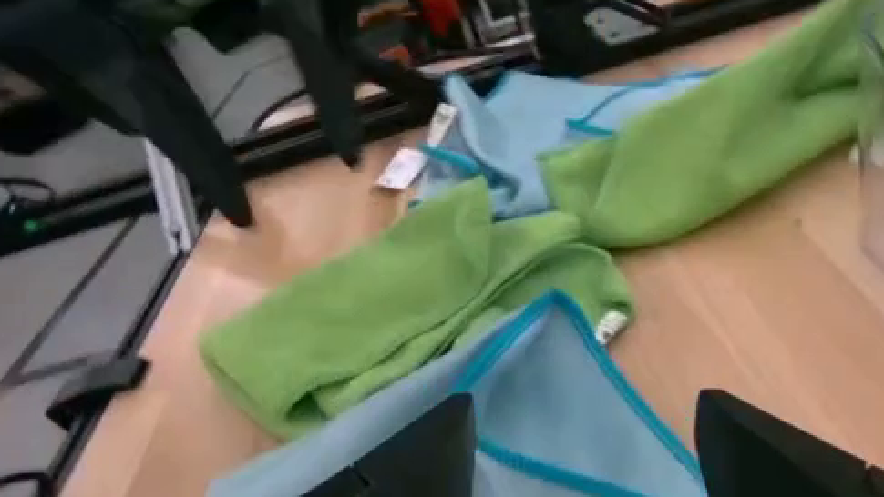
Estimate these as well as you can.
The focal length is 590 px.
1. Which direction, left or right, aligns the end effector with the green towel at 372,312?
left
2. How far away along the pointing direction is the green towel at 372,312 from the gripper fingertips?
0.205 meters
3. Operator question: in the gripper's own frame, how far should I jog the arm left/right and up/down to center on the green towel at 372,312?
0.096 meters to the left; 0.056 meters down
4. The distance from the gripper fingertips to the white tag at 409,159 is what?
0.420 meters
